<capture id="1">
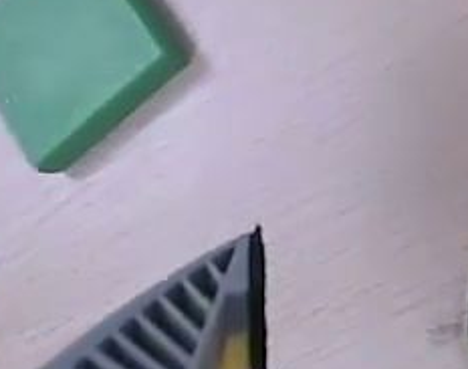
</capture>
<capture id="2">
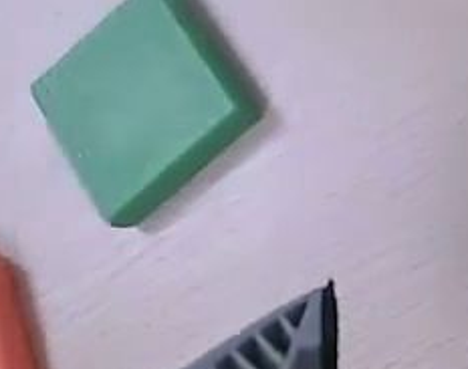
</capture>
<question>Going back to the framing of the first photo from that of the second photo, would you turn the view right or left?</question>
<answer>Right.</answer>
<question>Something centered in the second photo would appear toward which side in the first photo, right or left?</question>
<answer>Left.</answer>
